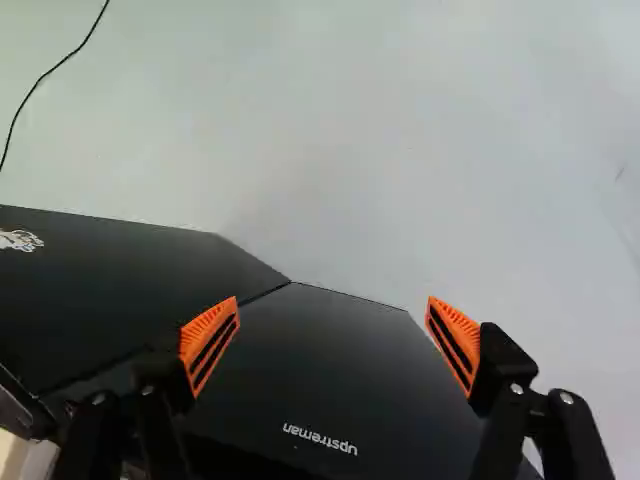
1. Report the depth value at the spot at (410, 60). (Unit: cm)
It's roughly 94.8 cm from the lens.
2. need distance the spot at (345, 294) to the spot at (533, 167)
(Unit: cm)
Roughly 85.8 cm.
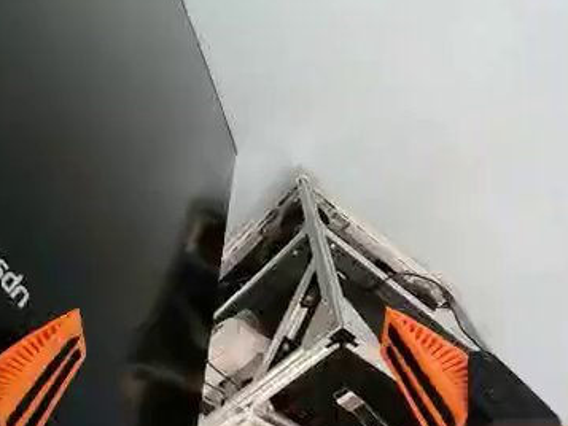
3. Report the depth value at the spot at (280, 391). (Unit: cm)
It's roughly 52.6 cm from the lens.
4. need distance the spot at (280, 391) to the spot at (393, 417)
(Unit: cm)
Roughly 16.2 cm.
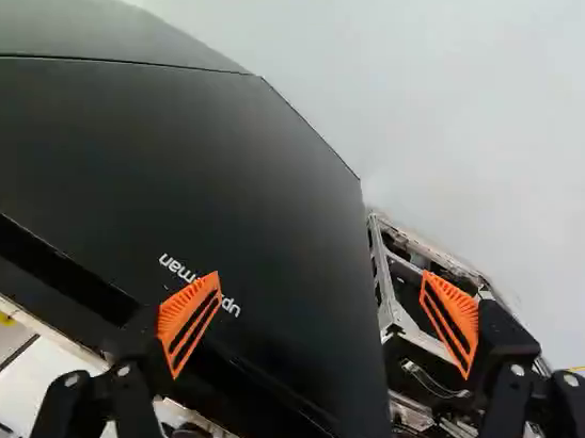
5. Report the depth value at the spot at (571, 344). (Unit: cm)
It's roughly 96.9 cm from the lens.
6. need distance the spot at (507, 119) to the spot at (435, 379)
(Unit: cm)
Roughly 74.9 cm.
